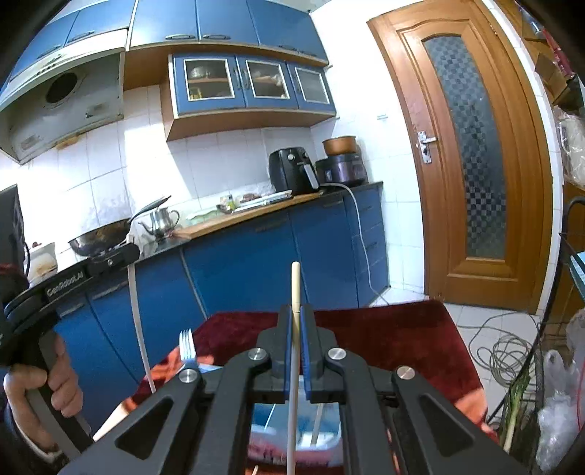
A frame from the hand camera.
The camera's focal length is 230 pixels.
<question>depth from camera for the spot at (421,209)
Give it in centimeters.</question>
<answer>114.9 centimeters</answer>
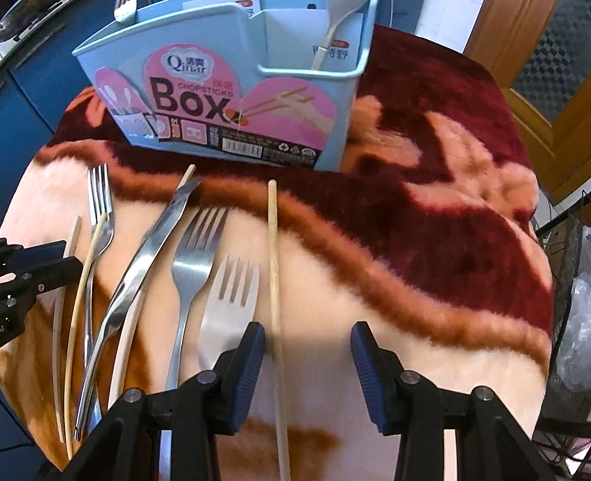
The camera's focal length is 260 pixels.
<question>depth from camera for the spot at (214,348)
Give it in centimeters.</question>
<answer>11.8 centimeters</answer>
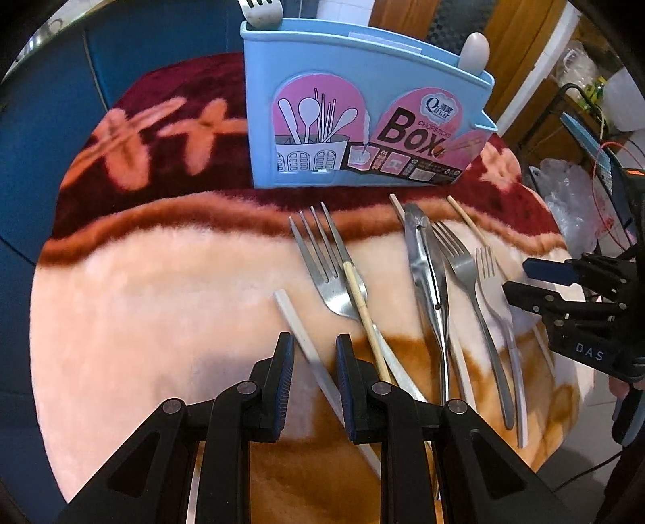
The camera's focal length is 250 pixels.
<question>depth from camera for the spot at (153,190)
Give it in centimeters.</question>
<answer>15.0 centimeters</answer>
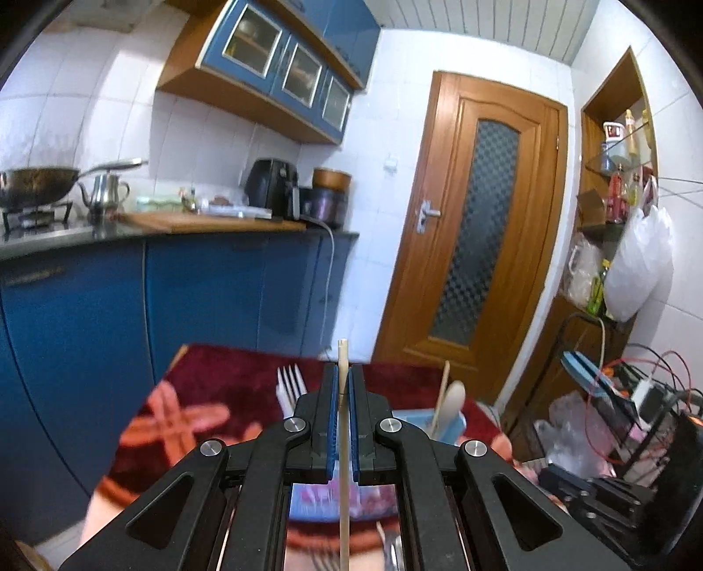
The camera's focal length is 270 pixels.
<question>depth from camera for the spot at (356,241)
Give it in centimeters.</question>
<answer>159.9 centimeters</answer>
